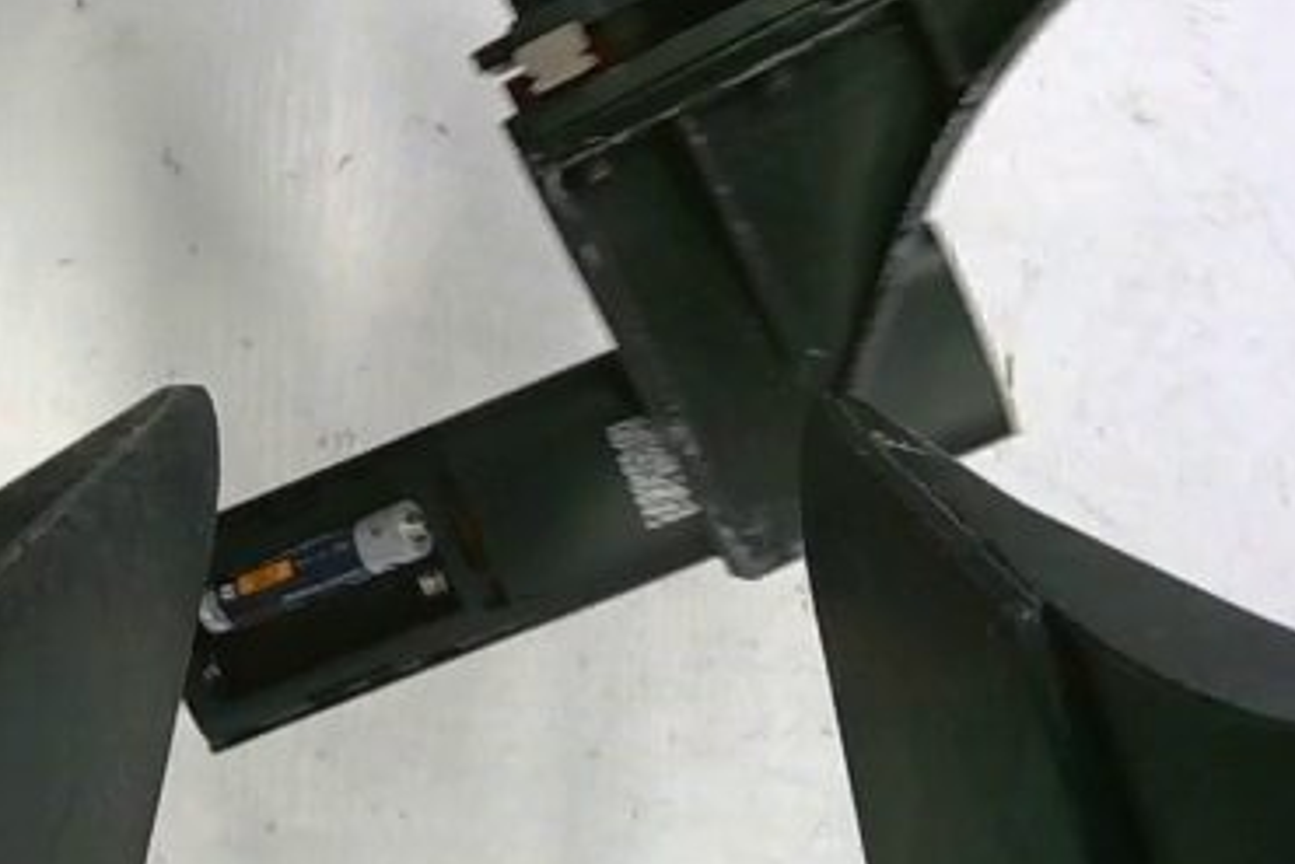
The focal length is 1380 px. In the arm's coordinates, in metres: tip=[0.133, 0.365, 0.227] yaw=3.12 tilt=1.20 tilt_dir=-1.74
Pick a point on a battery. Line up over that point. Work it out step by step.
Battery: at (386, 540)
Going straight down, the gripper lands at: (319, 518)
Offset right in the image ≈ 0.011 m
Offset up in the image ≈ -0.004 m
Image right, in the arm's axes = (cos(yaw), sin(yaw)) = (cos(3.12), sin(3.12)) = (-1.000, 0.022)
Image up, in the arm's axes = (-sin(yaw), cos(yaw)) = (-0.022, -1.000)
Move = offset right × image right + offset up × image up = 0.011 × (-1.000, 0.022) + (-0.004) × (-0.022, -1.000) = (-0.011, 0.004) m
New position = tip + move = (0.133, 0.365) + (-0.011, 0.004) = (0.122, 0.369) m
Distance to move = √((-0.011)² + 0.004²) = 0.012 m
Lined up before the move (within 0.02 m)? 0.012 < 0.02, so yes
